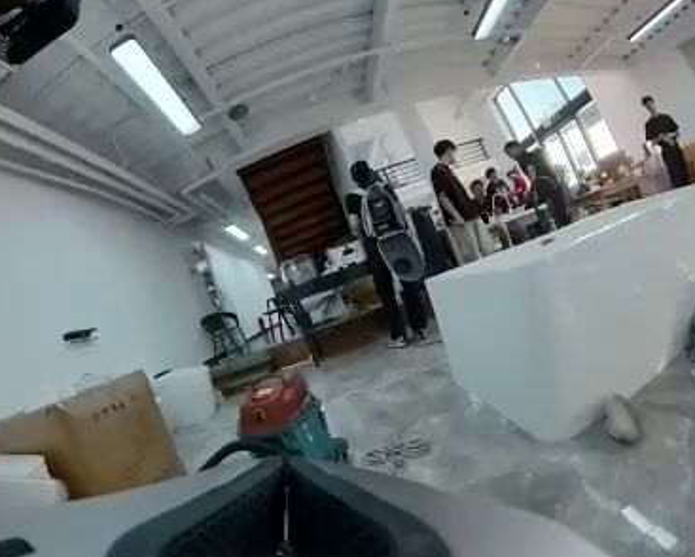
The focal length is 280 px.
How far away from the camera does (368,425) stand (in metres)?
1.291

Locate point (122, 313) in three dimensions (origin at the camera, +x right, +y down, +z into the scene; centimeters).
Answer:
(-213.5, 28.7, 220.0)

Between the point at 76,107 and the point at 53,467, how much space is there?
103.46 inches

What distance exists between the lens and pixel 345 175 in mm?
3881

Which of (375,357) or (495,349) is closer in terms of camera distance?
(495,349)

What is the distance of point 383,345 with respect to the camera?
9.118 ft

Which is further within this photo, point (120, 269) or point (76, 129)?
point (120, 269)

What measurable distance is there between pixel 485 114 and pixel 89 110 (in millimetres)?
7215

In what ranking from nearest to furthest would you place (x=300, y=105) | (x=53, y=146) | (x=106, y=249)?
1. (x=53, y=146)
2. (x=106, y=249)
3. (x=300, y=105)

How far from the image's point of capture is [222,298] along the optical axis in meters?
4.662

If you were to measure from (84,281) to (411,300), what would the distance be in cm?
293.6

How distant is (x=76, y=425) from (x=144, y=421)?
0.378 meters

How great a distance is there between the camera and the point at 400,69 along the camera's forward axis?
327.7 centimetres

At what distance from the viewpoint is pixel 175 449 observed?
3.701 feet

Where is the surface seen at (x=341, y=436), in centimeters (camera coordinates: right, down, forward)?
(-0.6, 75.0, 125.1)

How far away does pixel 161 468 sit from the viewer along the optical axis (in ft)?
3.224

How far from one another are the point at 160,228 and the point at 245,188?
4.507 feet

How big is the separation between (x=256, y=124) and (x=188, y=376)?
116.51 inches

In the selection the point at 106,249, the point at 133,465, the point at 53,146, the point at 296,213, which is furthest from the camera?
the point at 296,213

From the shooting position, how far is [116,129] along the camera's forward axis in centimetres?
205.7

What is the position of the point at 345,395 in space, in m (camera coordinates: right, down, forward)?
(0.005, 0.759, 1.795)

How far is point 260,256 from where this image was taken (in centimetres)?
683.3

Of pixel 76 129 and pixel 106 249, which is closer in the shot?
pixel 76 129
